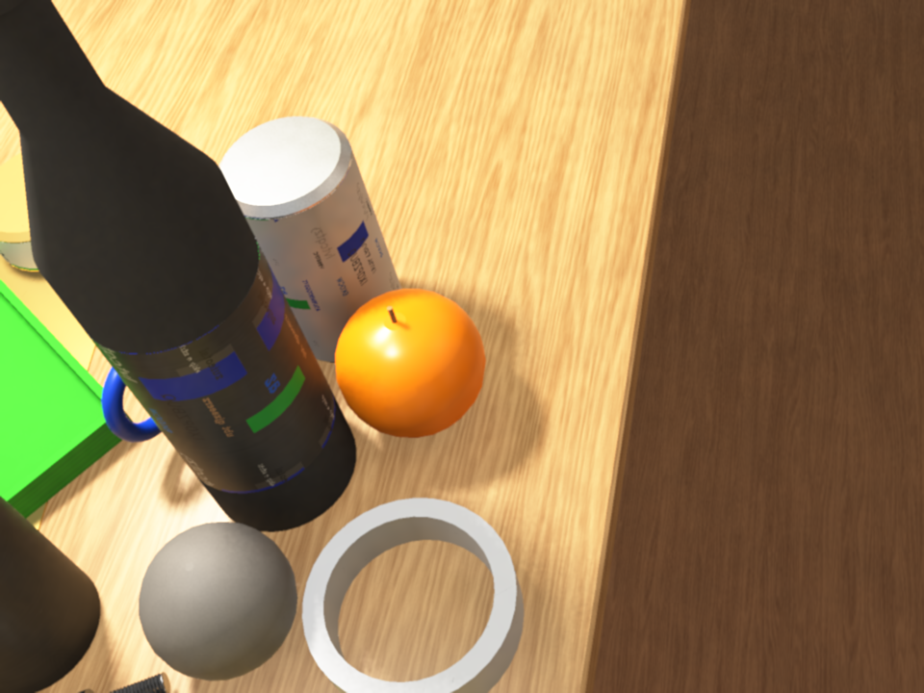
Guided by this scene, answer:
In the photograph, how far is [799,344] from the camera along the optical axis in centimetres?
143.9

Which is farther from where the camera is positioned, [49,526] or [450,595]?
[49,526]

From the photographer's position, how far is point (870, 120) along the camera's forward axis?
1.65 meters

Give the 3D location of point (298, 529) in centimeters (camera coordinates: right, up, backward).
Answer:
(-7.9, -8.9, -52.2)

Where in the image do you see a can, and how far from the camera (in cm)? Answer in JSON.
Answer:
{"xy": [312, 222], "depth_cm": 49.0}

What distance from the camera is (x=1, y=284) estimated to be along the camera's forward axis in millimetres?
633

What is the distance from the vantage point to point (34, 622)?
46.5cm

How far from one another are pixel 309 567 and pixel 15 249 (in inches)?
11.24

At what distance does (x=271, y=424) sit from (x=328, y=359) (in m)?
0.12

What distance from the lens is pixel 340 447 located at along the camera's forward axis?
0.52 metres

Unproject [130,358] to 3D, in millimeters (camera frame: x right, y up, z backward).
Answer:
(-127, -5, -410)

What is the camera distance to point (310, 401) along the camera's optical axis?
1.570 ft

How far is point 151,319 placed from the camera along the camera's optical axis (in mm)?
390

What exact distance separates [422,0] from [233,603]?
1.566ft

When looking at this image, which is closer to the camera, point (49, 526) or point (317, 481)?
point (317, 481)

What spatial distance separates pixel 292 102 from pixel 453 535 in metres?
0.35

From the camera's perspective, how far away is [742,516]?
1308 millimetres

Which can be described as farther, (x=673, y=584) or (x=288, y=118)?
(x=673, y=584)
